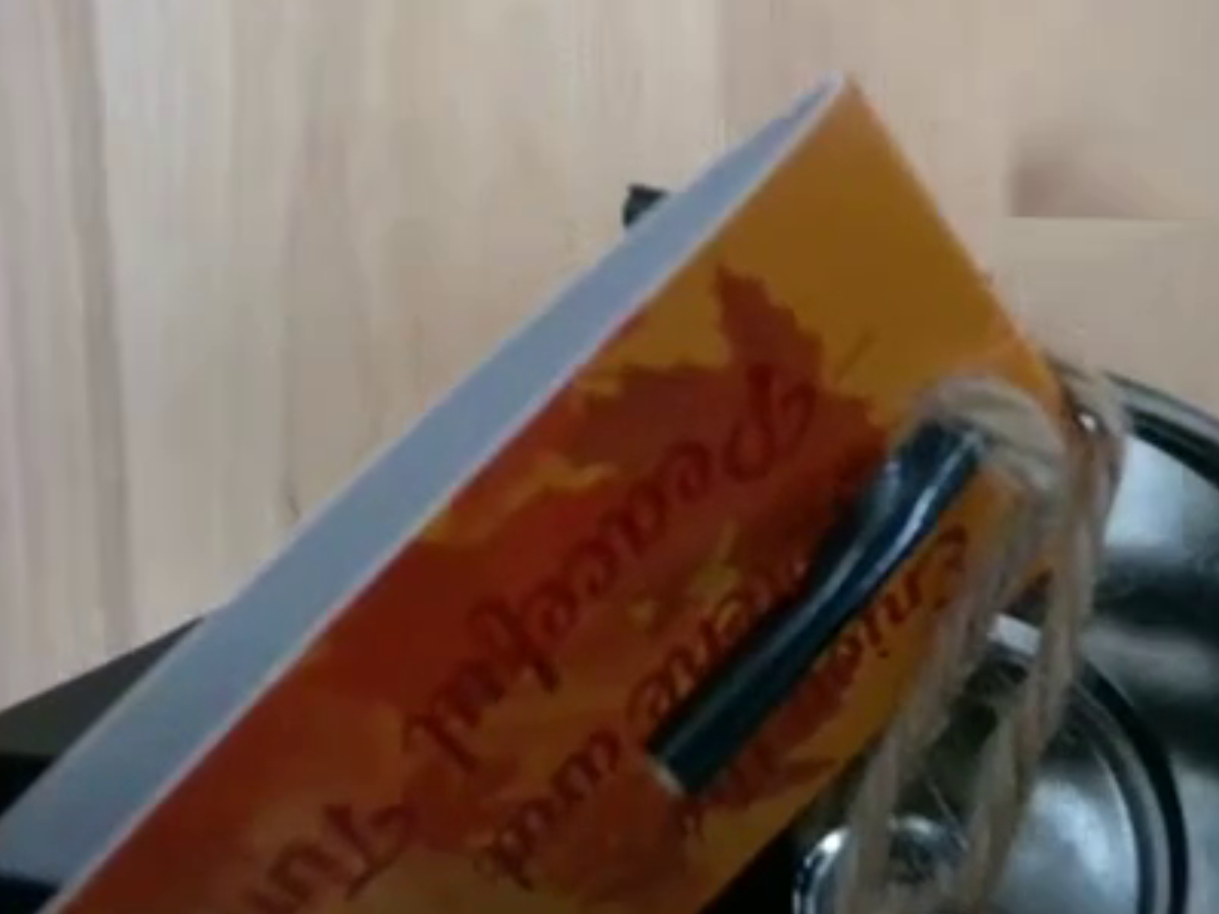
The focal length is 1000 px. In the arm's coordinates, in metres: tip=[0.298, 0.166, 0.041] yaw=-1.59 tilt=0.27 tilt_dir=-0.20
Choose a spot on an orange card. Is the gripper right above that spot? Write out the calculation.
Orange card: at (652, 588)
Going straight down, the gripper lands at: (834, 541)
Offset right in the image ~ -0.018 m
Offset up in the image ~ 0.011 m, after correcting for the viewing angle (in raw pixels, the point is below the landing spot)
Image right, in the arm's axes = (cos(yaw), sin(yaw)) = (cos(-1.59), sin(-1.59)) = (-0.019, -1.000)
Image up, in the arm's axes = (-sin(yaw), cos(yaw)) = (1.000, -0.019)
Move = offset right * image right + offset up * image up = -0.018 * (-0.019, -1.000) + 0.011 * (1.000, -0.019) = (0.011, 0.018) m
Target = tip + move = (0.298, 0.166) + (0.011, 0.018) = (0.309, 0.184) m
Length of the move = sqrt(0.011**2 + 0.018**2) = 0.021 m
Lined up (within 0.02 m)? 0.021 >= 0.02, so no
